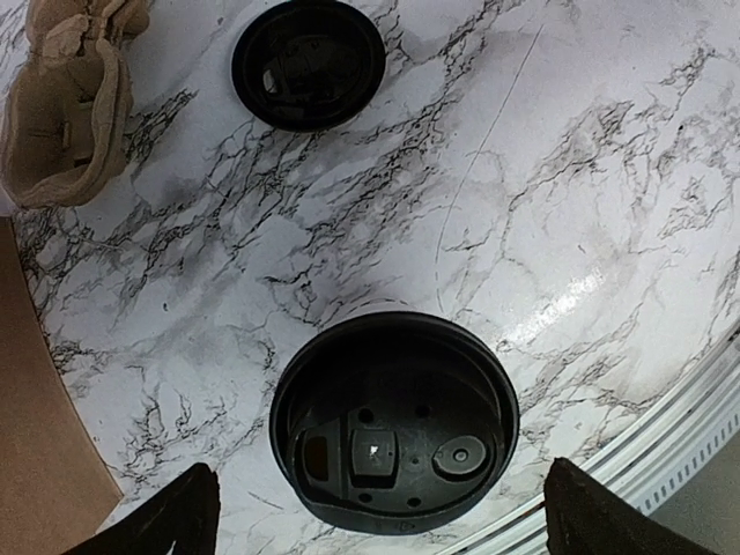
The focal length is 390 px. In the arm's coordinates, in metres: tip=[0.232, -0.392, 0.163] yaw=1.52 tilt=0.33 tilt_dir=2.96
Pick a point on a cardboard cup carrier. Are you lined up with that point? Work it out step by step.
Cardboard cup carrier: at (69, 104)
Going straight down, the gripper lands at: (377, 447)
Error right in the picture ~ -0.214 m
Error up in the picture ~ 0.175 m
Picture right, in the arm's axes = (cos(yaw), sin(yaw)) = (cos(1.52), sin(1.52)) = (0.051, 0.999)
Picture up, in the arm's axes = (-sin(yaw), cos(yaw)) = (-0.999, 0.051)
Move = error right * picture right + error up * picture up = -0.214 * (0.051, 0.999) + 0.175 * (-0.999, 0.051) = (-0.186, -0.205) m
Target = tip + move = (0.232, -0.392) + (-0.186, -0.205) = (0.046, -0.597) m
Length of the move = sqrt((-0.186)**2 + (-0.205)**2) = 0.277 m
Lined up (within 0.02 m)? 0.277 >= 0.02, so no
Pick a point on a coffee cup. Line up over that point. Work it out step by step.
Coffee cup: at (392, 423)
Going straight down, the gripper lands at: (377, 447)
Error right in the picture ~ 0.005 m
Error up in the picture ~ 0.009 m
Picture right, in the arm's axes = (cos(yaw), sin(yaw)) = (cos(1.52), sin(1.52)) = (0.051, 0.999)
Picture up, in the arm's axes = (-sin(yaw), cos(yaw)) = (-0.999, 0.051)
Move = error right * picture right + error up * picture up = 0.005 * (0.051, 0.999) + 0.009 * (-0.999, 0.051) = (-0.009, 0.005) m
Target = tip + move = (0.232, -0.392) + (-0.009, 0.005) = (0.223, -0.387) m
Length of the move = sqrt((-0.009)**2 + 0.005**2) = 0.010 m
Lined up before the move (within 0.02 m)? 0.010 < 0.02, so yes
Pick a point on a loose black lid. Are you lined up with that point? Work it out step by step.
Loose black lid: at (308, 63)
Going straight down, the gripper lands at: (377, 447)
Error right in the picture ~ -0.036 m
Error up in the picture ~ 0.178 m
Picture right, in the arm's axes = (cos(yaw), sin(yaw)) = (cos(1.52), sin(1.52)) = (0.051, 0.999)
Picture up, in the arm's axes = (-sin(yaw), cos(yaw)) = (-0.999, 0.051)
Move = error right * picture right + error up * picture up = -0.036 * (0.051, 0.999) + 0.178 * (-0.999, 0.051) = (-0.180, -0.027) m
Target = tip + move = (0.232, -0.392) + (-0.180, -0.027) = (0.052, -0.419) m
Length of the move = sqrt((-0.180)**2 + (-0.027)**2) = 0.182 m
Lined up (within 0.02 m)? 0.182 >= 0.02, so no
